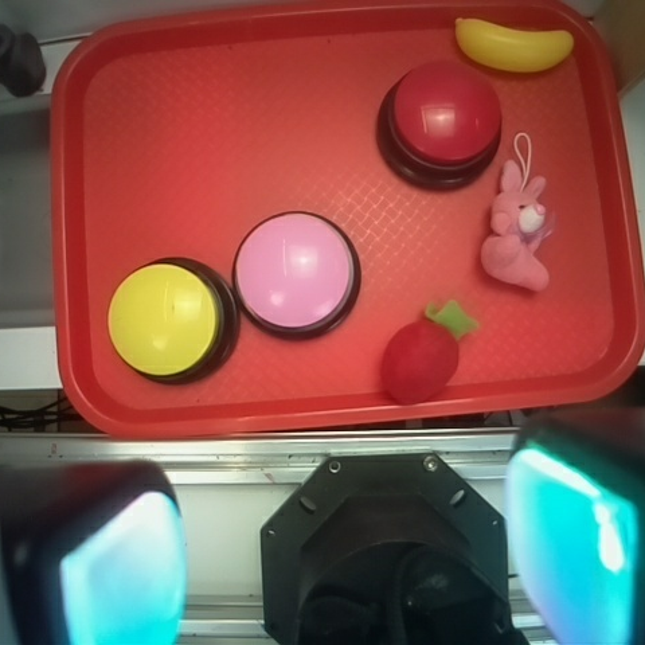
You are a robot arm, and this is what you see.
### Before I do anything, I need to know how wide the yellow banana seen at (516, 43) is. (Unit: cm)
3.1

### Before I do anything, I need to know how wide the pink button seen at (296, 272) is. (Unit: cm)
8.4

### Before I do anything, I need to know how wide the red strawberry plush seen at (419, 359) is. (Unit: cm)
4.5

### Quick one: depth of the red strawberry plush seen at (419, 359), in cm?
28.5

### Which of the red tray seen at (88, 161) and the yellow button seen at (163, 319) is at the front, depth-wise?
yellow button

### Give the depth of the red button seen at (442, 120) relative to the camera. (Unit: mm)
291

